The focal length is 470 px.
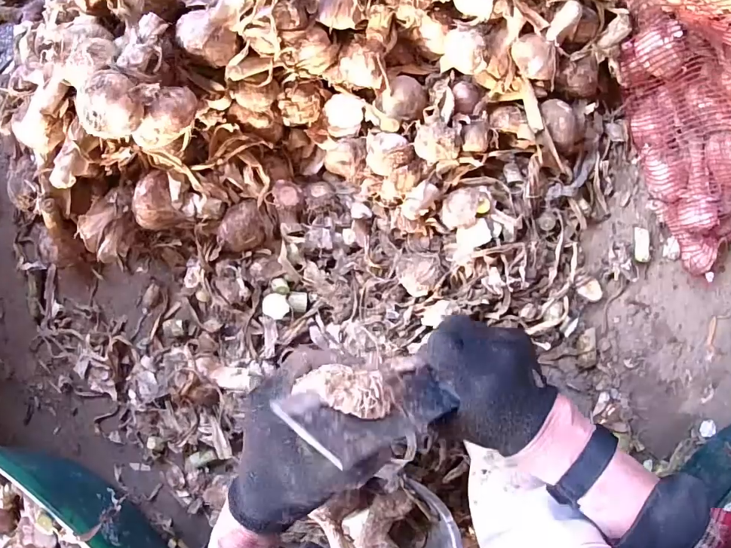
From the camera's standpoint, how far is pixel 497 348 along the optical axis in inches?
11.14

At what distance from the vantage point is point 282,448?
23.9 cm

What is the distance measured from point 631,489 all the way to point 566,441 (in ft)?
0.214

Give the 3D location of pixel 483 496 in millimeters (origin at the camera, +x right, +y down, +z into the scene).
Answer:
(122, 219, 414)

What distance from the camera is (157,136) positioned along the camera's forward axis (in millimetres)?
326

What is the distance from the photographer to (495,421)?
0.933 feet

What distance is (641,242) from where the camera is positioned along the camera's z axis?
1.508ft

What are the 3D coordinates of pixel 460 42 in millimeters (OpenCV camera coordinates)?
(90, -209, 379)

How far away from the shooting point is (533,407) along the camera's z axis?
0.298 m

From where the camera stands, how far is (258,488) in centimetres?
24.2

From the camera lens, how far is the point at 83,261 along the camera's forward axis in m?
0.488

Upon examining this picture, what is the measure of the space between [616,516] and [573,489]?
0.043 m

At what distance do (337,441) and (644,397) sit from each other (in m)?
0.467

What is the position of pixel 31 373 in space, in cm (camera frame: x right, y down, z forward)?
(-45.7, 14.0, 51.0)

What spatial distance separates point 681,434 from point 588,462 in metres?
0.367

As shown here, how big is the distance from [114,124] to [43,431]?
19.51 inches

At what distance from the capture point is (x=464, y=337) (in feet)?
0.972
